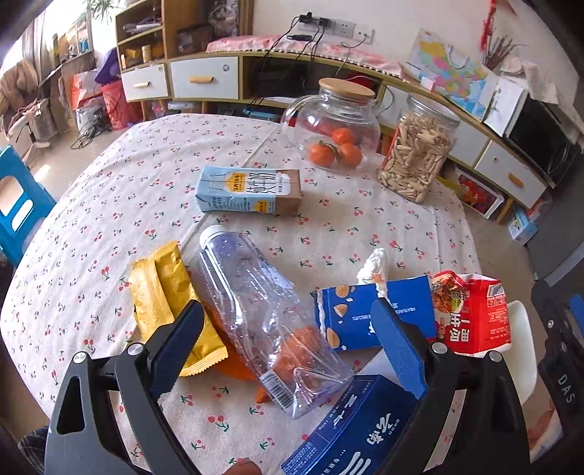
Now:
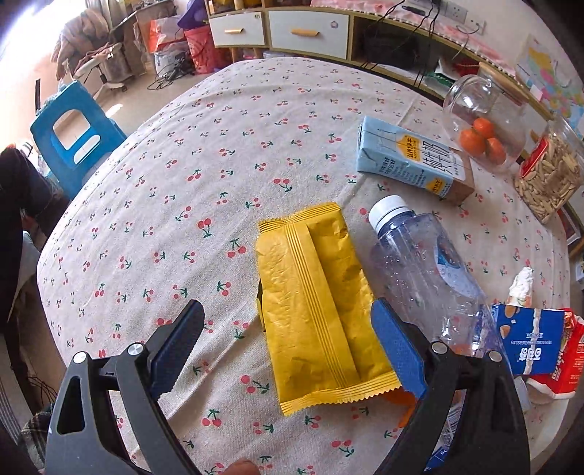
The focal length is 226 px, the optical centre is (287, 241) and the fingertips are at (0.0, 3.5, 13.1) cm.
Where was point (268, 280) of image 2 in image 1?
[136, 299]
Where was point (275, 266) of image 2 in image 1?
[138, 289]
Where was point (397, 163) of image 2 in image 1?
[223, 199]
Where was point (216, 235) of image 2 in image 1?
[112, 277]
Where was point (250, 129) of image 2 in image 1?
[133, 193]
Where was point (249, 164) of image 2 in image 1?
[131, 223]
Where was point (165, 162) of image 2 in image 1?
[79, 228]
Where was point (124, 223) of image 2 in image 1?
[57, 279]
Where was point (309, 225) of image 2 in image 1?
[156, 260]
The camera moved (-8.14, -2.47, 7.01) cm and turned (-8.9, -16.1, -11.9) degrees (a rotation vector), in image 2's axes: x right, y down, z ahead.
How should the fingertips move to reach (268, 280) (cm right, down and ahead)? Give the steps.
Same point in image 1: (136, 299)
Lens distortion: too large to triangulate
Depth ≈ 13.9 cm
Right of the camera = (x − centre x) × depth / focal length = (268 − 287) × 13.9 / 226 = -1.2 cm
Down from the camera = (y − centre y) × depth / focal length = (280 − 241) × 13.9 / 226 = 2.4 cm
From the fingertips = (right, down, depth) − fingertips = (-1.2, 2.4, 13.9) − (0.0, 3.5, 13.1) = (-1.2, -1.1, 0.8) cm
If I closed now, would that point be between the fingertips? maybe
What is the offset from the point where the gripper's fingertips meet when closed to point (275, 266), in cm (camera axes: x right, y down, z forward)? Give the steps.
Same point in image 1: (138, 289)
Lens distortion: too large to triangulate
Depth ≈ 14.0 cm
Right of the camera = (x − centre x) × depth / focal length = (275 − 287) × 14.0 / 226 = -0.7 cm
Down from the camera = (y − centre y) × depth / focal length = (266 − 241) × 14.0 / 226 = 1.5 cm
From the fingertips = (right, down, depth) − fingertips = (-0.7, 1.5, 14.0) − (0.0, 3.5, 13.1) = (-0.7, -2.0, 0.9) cm
If I closed now, would that point be between the fingertips? maybe
